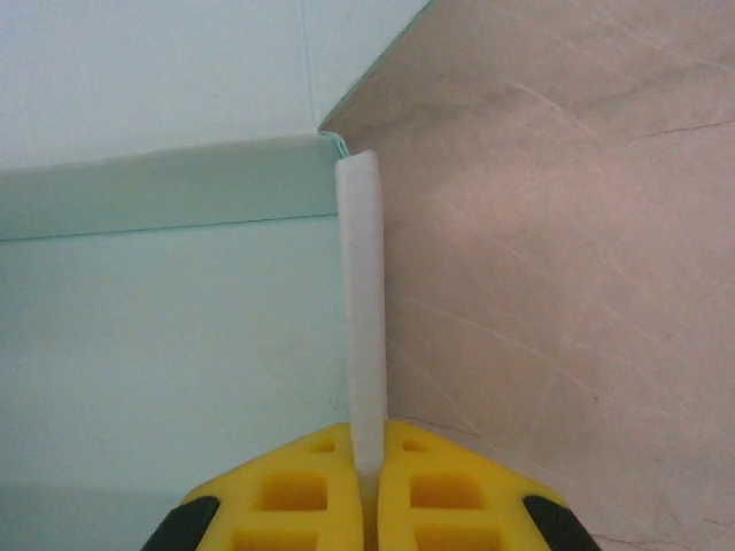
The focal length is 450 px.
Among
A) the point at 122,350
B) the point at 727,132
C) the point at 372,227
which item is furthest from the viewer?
the point at 122,350

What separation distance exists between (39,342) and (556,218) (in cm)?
15.9

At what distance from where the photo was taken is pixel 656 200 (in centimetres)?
10.5

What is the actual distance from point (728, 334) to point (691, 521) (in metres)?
0.044

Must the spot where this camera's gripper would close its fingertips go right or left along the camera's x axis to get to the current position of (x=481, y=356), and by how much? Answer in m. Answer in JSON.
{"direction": "right", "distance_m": 0.029}

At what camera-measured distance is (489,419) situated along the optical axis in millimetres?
116

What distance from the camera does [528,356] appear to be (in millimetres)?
113

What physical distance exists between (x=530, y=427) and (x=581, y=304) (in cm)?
3.3

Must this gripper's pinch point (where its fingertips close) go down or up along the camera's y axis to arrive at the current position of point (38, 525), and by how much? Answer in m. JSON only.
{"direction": "down", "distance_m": 0.045}

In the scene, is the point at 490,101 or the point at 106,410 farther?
the point at 106,410

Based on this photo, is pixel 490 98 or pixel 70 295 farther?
pixel 70 295

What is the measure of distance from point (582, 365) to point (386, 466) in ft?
0.208

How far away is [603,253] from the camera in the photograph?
0.354ft

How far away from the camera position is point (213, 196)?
0.118 m

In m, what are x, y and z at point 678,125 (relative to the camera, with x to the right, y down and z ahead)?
(0.073, -0.035, 0.103)

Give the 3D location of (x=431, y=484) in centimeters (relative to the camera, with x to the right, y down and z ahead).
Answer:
(1.1, 3.3, 7.1)

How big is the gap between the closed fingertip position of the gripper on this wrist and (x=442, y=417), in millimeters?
33

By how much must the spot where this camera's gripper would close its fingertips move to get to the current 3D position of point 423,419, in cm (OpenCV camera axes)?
(1.5, 0.3, 2.8)

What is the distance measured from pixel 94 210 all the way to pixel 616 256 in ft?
0.455

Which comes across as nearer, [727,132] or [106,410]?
[727,132]

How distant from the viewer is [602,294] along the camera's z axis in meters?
0.108

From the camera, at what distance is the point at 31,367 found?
14.4 cm

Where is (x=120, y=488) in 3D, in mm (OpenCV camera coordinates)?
(-74, 64, 136)

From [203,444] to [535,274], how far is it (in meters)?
0.104

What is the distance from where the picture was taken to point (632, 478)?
10.7cm

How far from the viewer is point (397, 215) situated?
0.399ft

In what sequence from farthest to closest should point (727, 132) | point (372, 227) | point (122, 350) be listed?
point (122, 350), point (727, 132), point (372, 227)
